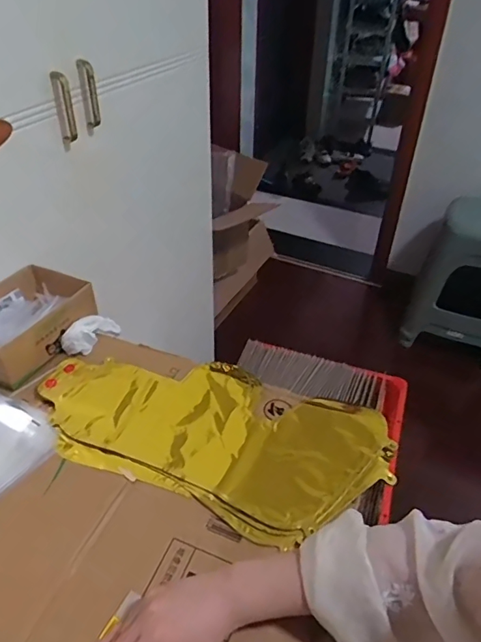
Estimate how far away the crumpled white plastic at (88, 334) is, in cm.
73.1
